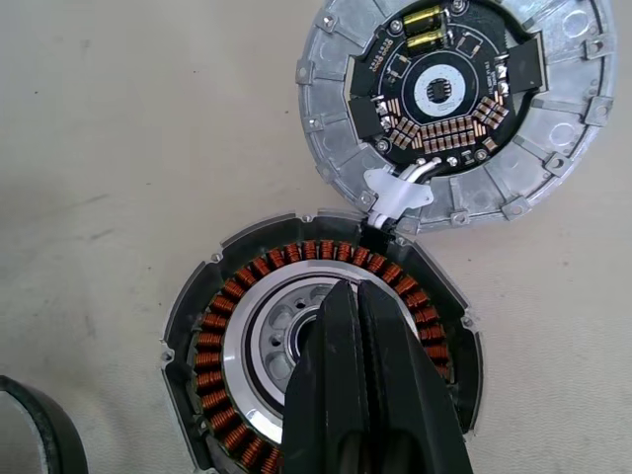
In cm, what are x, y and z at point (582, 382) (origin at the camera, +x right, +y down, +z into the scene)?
(9.4, 5.3, 13.2)

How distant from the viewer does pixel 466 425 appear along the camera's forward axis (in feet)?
0.32

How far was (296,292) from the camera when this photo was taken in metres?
0.12

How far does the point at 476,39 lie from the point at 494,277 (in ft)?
0.29

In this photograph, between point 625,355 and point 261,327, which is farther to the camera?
point 625,355

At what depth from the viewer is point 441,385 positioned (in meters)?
0.07

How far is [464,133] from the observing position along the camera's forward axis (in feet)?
0.41

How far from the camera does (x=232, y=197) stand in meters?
0.18

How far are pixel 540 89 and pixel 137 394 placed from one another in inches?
6.22

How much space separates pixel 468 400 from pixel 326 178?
8.1 cm

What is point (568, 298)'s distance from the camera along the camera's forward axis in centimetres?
15.1

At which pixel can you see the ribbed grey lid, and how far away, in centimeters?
(459, 104), 12.4 centimeters

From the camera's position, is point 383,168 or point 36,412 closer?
point 36,412

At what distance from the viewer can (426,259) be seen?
5.00 inches

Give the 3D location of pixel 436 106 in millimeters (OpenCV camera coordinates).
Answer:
(41, -41, 126)

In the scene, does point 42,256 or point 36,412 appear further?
point 42,256

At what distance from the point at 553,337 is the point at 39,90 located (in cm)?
28.4

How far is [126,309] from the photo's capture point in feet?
0.47
